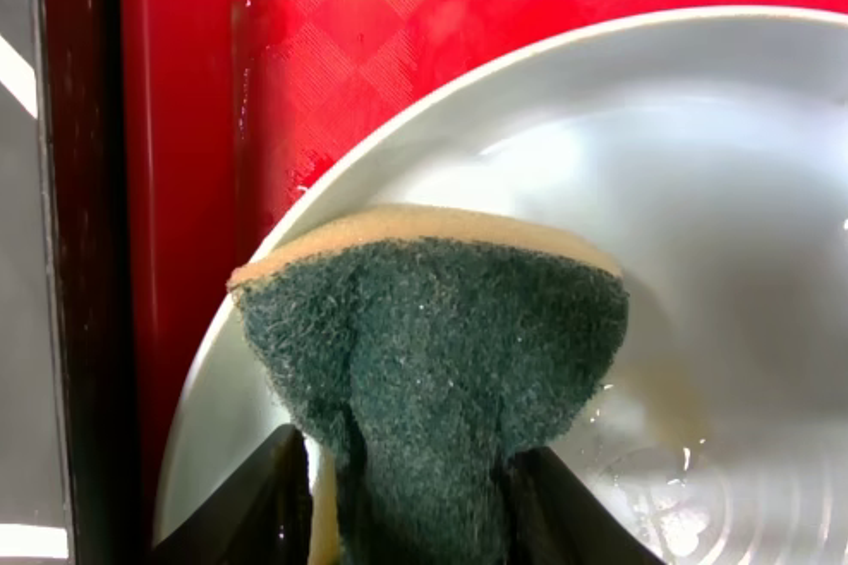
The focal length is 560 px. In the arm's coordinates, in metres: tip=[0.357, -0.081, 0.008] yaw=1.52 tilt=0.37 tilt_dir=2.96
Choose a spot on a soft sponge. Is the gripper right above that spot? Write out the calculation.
Soft sponge: pixel (431, 342)
Going straight down, the gripper lands at: (400, 454)
Error right in the image: about 0.005 m
Error up in the image: about 0.022 m
Image right, in the arm's axes = (cos(yaw), sin(yaw)) = (cos(1.52), sin(1.52)) = (0.051, 0.999)
Image up, in the arm's axes = (-sin(yaw), cos(yaw)) = (-0.999, 0.051)
Move = error right * image right + error up * image up = 0.005 * (0.051, 0.999) + 0.022 * (-0.999, 0.051) = (-0.022, 0.006) m
Goal = tip + move = (0.357, -0.081) + (-0.022, 0.006) = (0.335, -0.075) m
Length of the move = sqrt((-0.022)^2 + 0.006^2) = 0.023 m
Lined up (within 0.02 m)? 0.023 >= 0.02, so no
